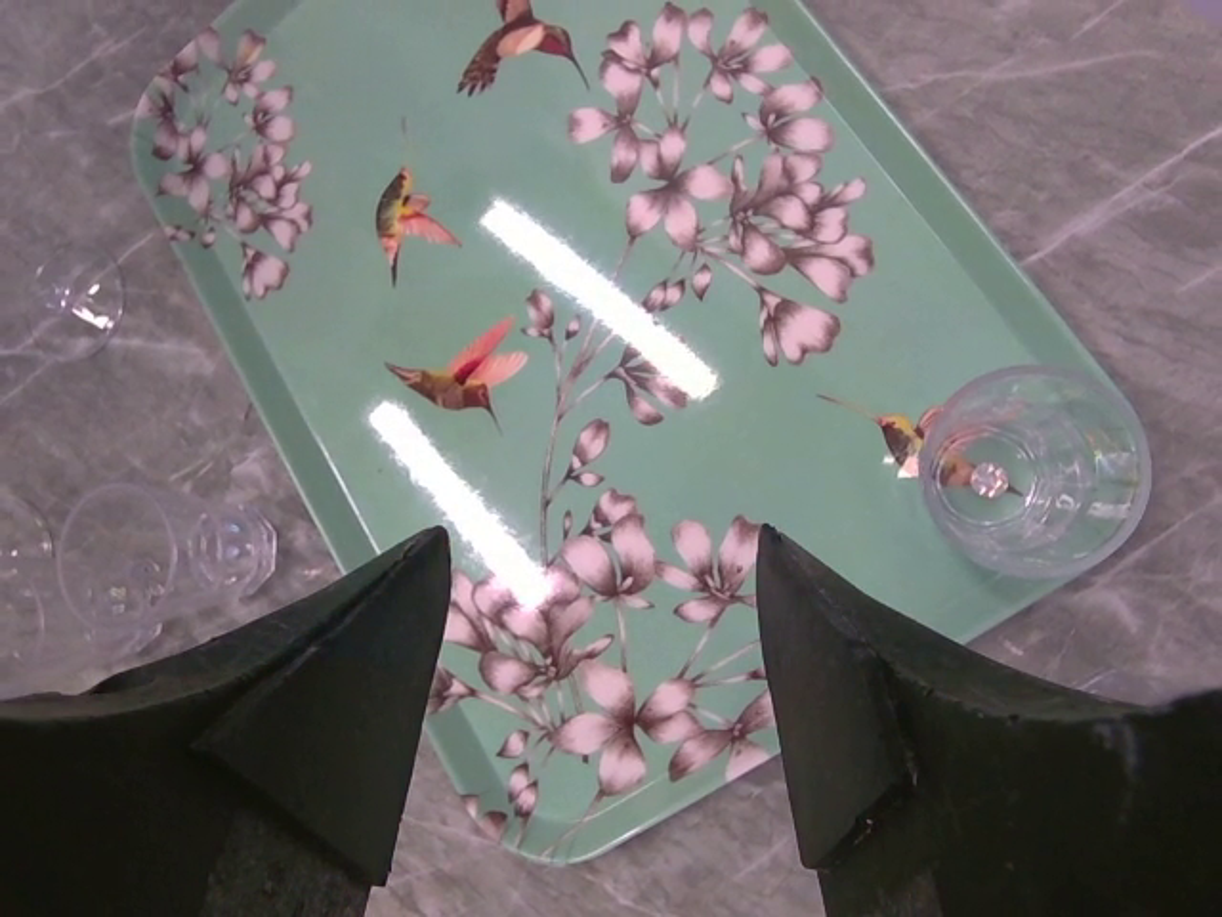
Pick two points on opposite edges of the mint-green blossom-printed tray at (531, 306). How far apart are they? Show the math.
Physical size ≈ 31.5 cm
Edge pixels: (302, 488), (928, 161)
Size in the image = √((928 - 302)² + (488 - 161)²) = 706 px
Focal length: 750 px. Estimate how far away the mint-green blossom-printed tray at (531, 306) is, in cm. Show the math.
Distance = focal length × physical size / size in the image = 750 × 31.5 / 706 = 33.5 cm
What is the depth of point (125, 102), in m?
0.426
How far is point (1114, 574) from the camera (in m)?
0.282
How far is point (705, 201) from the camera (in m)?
0.328
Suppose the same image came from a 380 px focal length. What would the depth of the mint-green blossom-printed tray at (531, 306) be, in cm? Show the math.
Distance = focal length × physical size / size in the image = 380 × 31.5 / 706 = 17.0 cm
